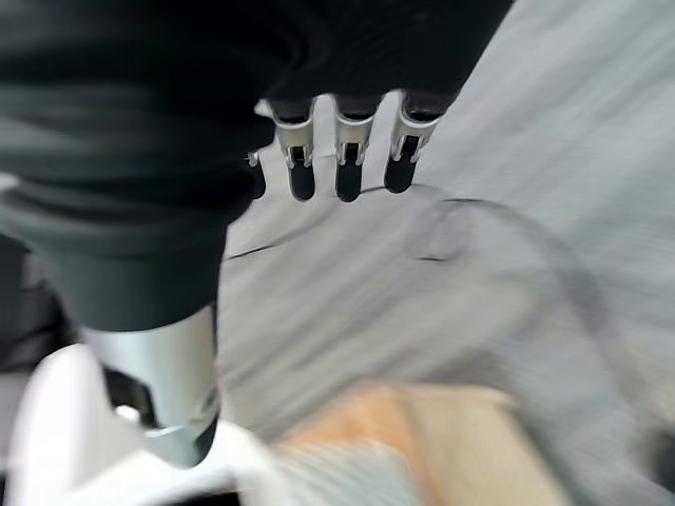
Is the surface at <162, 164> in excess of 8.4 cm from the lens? No.
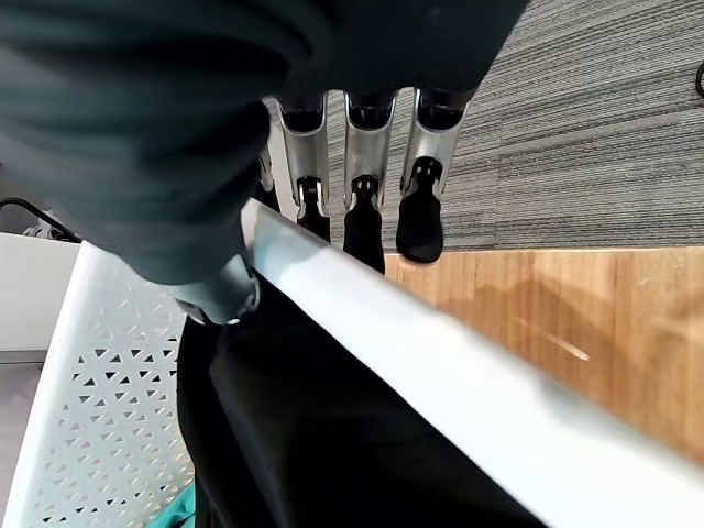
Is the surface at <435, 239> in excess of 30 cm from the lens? No.
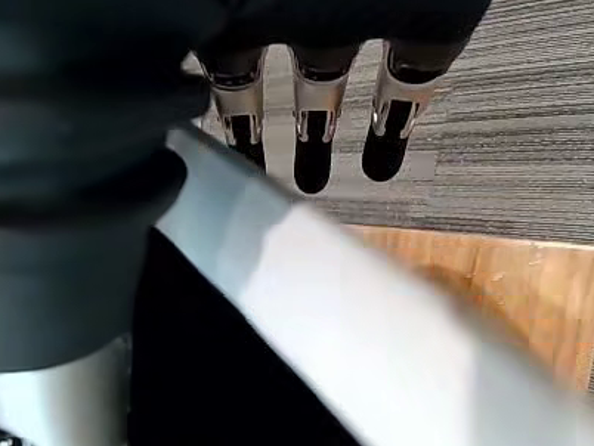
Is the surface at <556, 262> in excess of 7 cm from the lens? Yes.
